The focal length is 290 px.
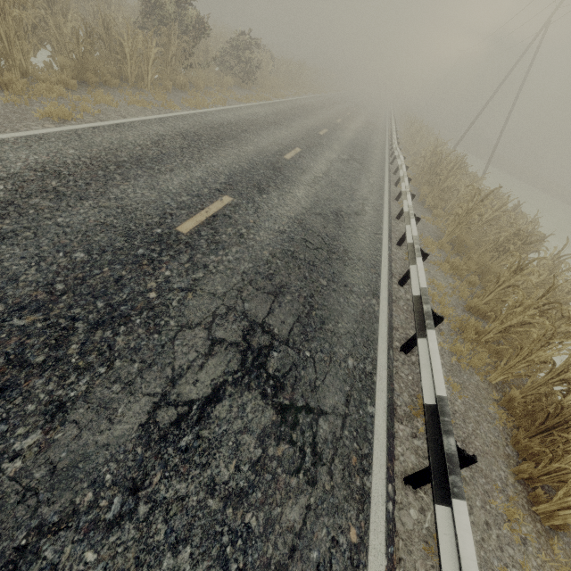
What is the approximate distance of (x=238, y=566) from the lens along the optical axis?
205 centimetres

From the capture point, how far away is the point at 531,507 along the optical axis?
349 centimetres

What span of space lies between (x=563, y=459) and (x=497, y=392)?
4.93 ft

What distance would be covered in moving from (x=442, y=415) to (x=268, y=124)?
12.0 metres

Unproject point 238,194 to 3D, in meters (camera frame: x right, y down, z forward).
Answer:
(-1.01, -1.97, 6.14)

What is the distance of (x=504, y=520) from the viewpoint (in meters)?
3.25

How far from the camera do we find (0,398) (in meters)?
2.22

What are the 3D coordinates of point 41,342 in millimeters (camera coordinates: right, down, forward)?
(-2234, 519, 2613)

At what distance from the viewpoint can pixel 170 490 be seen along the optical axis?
2.21m

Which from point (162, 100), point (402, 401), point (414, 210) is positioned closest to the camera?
point (402, 401)

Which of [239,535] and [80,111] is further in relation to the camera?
[80,111]

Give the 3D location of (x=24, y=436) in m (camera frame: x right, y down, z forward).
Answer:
(-1.93, 1.12, 2.11)

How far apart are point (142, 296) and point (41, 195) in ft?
7.71

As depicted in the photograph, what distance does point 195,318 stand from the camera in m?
3.42

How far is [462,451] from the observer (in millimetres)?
2580

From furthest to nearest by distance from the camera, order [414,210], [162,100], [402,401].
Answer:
[414,210]
[162,100]
[402,401]

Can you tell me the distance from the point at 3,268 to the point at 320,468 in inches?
152

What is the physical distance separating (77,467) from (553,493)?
5500mm

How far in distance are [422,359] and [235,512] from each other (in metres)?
2.60

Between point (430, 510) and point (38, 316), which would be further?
point (430, 510)

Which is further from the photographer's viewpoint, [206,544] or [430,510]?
[430,510]
